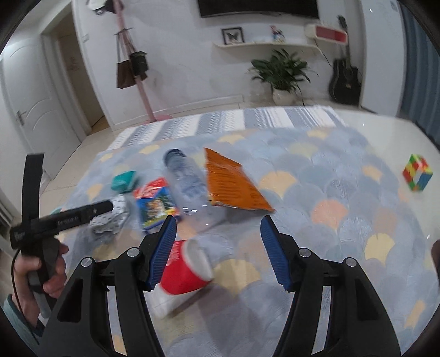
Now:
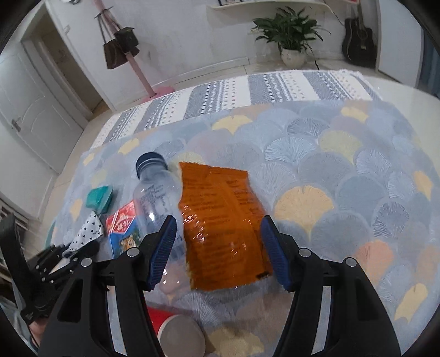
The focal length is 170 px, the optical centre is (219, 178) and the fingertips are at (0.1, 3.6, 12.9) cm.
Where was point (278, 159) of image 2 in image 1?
[262, 158]
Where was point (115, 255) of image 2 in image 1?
[141, 217]
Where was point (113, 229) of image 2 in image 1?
[140, 196]
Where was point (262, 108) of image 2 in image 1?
[252, 131]
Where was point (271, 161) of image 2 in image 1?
[257, 159]
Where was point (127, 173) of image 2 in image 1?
[150, 166]
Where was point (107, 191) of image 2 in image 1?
[134, 175]
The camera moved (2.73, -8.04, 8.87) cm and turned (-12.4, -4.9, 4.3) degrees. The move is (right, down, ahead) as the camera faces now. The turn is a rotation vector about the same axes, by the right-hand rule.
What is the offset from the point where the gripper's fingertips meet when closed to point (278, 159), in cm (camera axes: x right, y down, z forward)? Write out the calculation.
Match in image 1: (262, 158)
Lens distortion: small
With the camera's turn undone = (262, 158) rotated by (12.4, 4.9, -4.3) degrees = (277, 114)
Parallax in y = 114 - 159 = -45 px
Pixels from centre = 114 - 178 = -64 px
Depth = (focal length * move down - pixels from centre * move ahead) / parallax = (170 * (-8.04) - (-64) * 8.87) / (-45) = (-1366.8 - (-567.68)) / (-45) = -799.12 / (-45) = 17.8 cm
Right of the camera ≈ 6.4 cm
Down from the camera ≈ -2.1 cm
From the fingertips = (right, down, depth) - fingertips = (6.4, -2.1, 17.8) - (0.1, 3.6, 12.9) = (6.3, -5.7, 4.9) cm
Would closing now pinch that exact spot? no
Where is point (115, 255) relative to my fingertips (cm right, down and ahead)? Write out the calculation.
Match in image 1: (141, 217)
Lens distortion: too large to triangulate
Depth by eye ≈ 15.3 cm
Right of the camera ≈ -12.0 cm
Down from the camera ≈ 8.8 cm
From the fingertips = (right, down, depth) - fingertips = (-12.0, 8.8, 15.3) - (0.1, 3.6, 12.9) = (-12.1, 5.2, 2.4) cm
Would closing now pinch that exact spot? no
